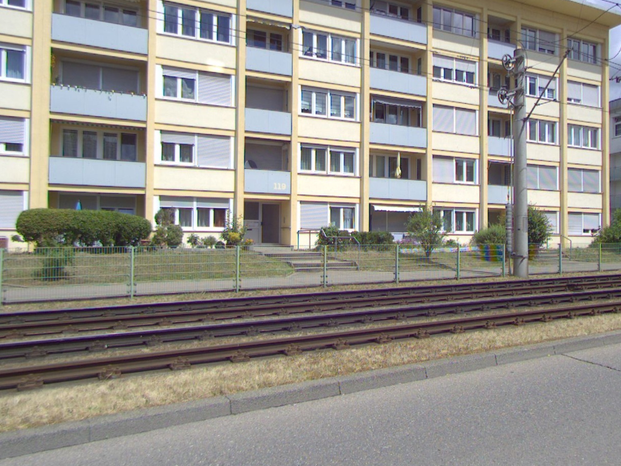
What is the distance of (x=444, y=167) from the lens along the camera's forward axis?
87.4 feet

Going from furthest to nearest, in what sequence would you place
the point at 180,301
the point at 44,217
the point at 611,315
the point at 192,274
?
the point at 44,217, the point at 192,274, the point at 180,301, the point at 611,315

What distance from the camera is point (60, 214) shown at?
17.4 m

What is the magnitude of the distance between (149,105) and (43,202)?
17.4 ft

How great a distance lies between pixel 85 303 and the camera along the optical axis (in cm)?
1070

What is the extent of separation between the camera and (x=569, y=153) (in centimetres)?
3025

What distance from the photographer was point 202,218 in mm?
22183

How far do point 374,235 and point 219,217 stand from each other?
692 cm

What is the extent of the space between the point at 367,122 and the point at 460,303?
15.6 meters

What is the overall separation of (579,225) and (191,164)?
78.4 ft

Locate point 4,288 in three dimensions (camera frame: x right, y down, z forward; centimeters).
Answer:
(-716, 124, 1209)

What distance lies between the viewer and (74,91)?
19537mm

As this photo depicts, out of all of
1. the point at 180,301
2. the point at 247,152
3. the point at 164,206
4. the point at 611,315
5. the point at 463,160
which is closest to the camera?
the point at 611,315

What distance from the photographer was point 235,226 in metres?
20.6

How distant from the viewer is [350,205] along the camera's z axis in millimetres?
24626

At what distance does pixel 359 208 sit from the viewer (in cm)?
2443

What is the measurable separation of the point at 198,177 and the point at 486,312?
1556cm

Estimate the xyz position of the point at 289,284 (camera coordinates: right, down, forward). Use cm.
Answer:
(-55, 132, 1352)

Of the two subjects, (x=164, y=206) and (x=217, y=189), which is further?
(x=217, y=189)

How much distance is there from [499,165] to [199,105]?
17.8 metres

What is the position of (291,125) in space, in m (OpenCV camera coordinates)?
(-0.87, -4.73, 22.92)

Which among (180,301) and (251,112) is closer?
(180,301)

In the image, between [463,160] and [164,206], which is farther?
[463,160]
